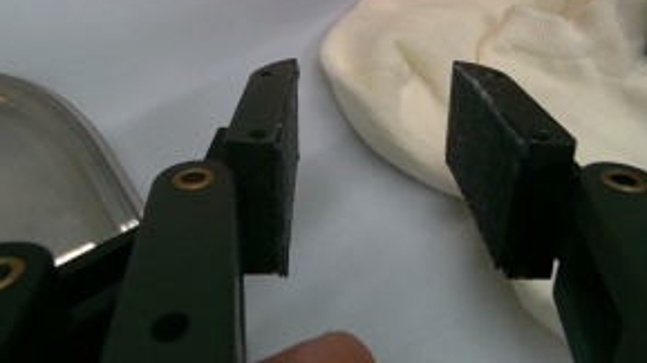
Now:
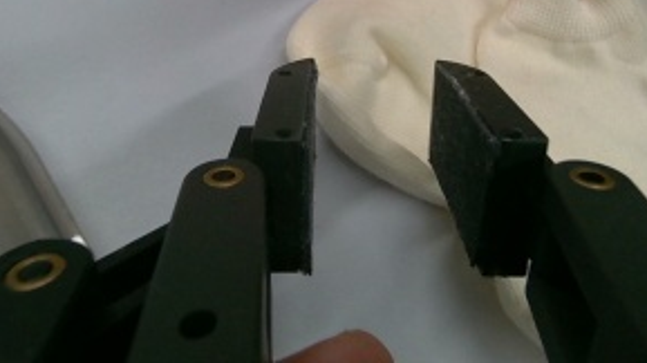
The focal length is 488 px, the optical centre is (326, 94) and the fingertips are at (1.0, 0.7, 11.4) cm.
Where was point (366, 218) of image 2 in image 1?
[396, 213]
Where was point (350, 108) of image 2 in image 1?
[381, 110]
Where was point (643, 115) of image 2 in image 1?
[628, 122]
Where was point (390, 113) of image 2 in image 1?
[414, 116]
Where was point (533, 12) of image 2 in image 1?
[525, 32]
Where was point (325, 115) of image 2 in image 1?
[357, 115]
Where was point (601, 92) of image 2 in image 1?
[589, 104]
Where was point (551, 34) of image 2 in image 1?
[542, 52]
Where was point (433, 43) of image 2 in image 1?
[449, 55]
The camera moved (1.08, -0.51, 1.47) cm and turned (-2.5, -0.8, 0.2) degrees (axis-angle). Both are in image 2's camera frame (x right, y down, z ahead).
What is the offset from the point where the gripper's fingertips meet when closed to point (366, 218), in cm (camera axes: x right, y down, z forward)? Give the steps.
Same point in image 1: (396, 213)
Lens distortion: small
Corrected for the turn = (396, 213) rotated by (2.5, 0.8, -0.2) degrees = (403, 191)
Shift in x = 403 - 366 = 37 px
Pixels from centre = 403 - 326 = 77 px
Depth = (focal length * move right - pixels from centre * move ahead) / shift = (488 * 1.08 - 77 * 1.47) / 37 = (527.04 - 113.19) / 37 = 413.85 / 37 = 11.2 cm
Right of the camera = (x - centre x) * depth / focal length = (366 - 326) * 11.2 / 488 = 0.9 cm
Down from the camera = (y - centre y) * depth / focal length = (218 - 94) * 11.2 / 488 = 2.8 cm
Offset = (right, down, depth) - fingertips = (0.9, 2.8, 11.2) - (1.0, 0.7, 11.4) = (-0.1, 2.1, -0.2) cm
Between the fingers? no
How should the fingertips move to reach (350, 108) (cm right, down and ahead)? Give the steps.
Same point in image 1: (381, 110)
Lens distortion: small
Corrected for the turn = (381, 110) rotated by (2.5, 0.8, -0.2) degrees = (388, 89)
Shift in x = 388 - 350 = 38 px
Pixels from centre = 388 - 326 = 62 px
Depth = (focal length * move right - pixels from centre * move ahead) / shift = (488 * 1.08 - 62 * 1.47) / 38 = (527.04 - 91.14) / 38 = 435.9 / 38 = 11.5 cm
Right of the camera = (x - centre x) * depth / focal length = (350 - 326) * 11.5 / 488 = 0.6 cm
Down from the camera = (y - centre y) * depth / focal length = (108 - 94) * 11.5 / 488 = 0.3 cm
Offset = (right, down, depth) - fingertips = (0.6, 0.3, 11.5) - (1.0, 0.7, 11.4) = (-0.4, -0.4, 0.1) cm
Between the fingers? yes
